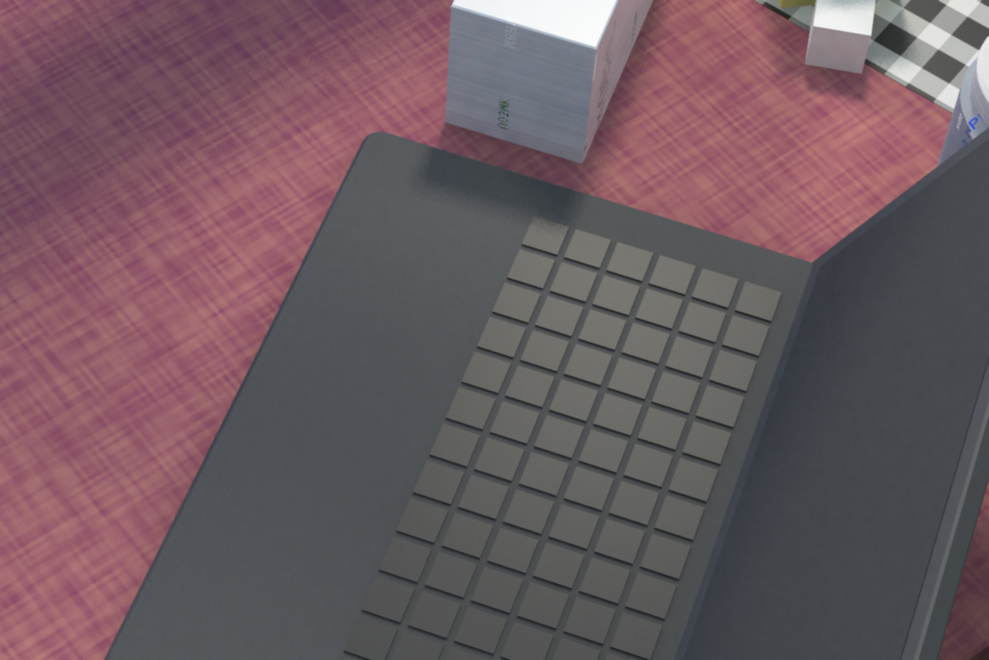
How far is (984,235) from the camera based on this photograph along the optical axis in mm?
955

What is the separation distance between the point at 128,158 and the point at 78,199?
0.101 feet

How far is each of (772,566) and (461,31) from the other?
0.286 m

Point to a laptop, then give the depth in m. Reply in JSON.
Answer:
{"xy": [590, 434], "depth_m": 1.056}

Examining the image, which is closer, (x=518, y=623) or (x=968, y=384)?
(x=968, y=384)

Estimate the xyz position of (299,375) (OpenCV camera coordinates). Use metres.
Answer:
(-0.080, 0.019, 1.067)

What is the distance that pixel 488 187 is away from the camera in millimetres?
1129

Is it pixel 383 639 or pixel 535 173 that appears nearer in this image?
pixel 383 639

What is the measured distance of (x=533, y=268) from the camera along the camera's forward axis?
1.103 metres

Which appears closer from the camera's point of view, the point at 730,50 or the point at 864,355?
the point at 864,355

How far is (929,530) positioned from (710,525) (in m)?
0.190

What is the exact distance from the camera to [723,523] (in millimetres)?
1034

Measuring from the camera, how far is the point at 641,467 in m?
1.048

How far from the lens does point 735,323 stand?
109.2cm

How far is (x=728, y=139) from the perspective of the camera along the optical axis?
1.167 m

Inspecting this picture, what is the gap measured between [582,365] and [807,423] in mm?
110

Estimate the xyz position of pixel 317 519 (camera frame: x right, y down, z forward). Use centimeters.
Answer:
(-7.0, 7.5, 102.8)

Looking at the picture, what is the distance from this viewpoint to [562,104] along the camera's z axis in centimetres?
112.6
